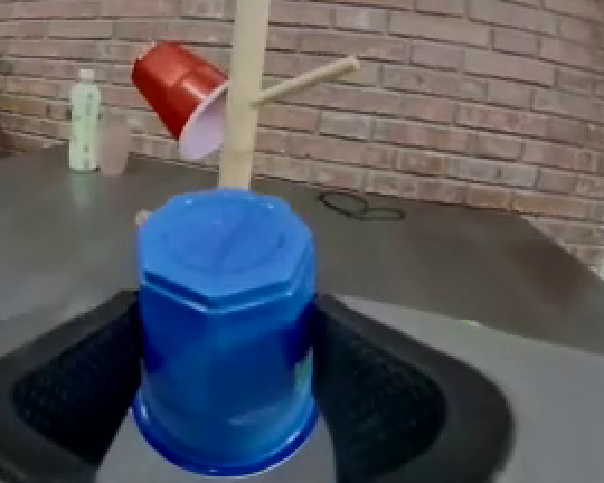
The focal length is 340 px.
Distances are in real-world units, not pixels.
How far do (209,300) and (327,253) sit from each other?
432 mm

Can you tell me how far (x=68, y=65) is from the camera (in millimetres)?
684

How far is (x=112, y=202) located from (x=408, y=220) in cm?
55.3

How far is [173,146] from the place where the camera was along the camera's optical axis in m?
0.770

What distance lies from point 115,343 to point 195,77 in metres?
0.178

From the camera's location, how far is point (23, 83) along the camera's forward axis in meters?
0.708

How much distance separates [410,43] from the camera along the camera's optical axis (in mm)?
653

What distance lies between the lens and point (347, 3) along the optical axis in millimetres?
618

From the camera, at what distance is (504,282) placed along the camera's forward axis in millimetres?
499

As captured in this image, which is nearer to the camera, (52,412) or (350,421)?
(52,412)

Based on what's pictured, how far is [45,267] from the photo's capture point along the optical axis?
1.063ft

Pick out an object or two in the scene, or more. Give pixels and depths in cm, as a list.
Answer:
- mug tree (247, 41): 17.6 cm

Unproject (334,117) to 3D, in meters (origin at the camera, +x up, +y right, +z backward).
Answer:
(0.270, 0.080, -0.726)

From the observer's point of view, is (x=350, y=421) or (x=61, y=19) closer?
(x=350, y=421)

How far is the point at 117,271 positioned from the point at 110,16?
2.334 feet

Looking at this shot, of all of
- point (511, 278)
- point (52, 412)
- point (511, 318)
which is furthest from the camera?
point (511, 278)

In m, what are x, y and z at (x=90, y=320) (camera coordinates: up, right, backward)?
(-0.023, -0.052, -0.078)

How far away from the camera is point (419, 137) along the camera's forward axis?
73.9 cm
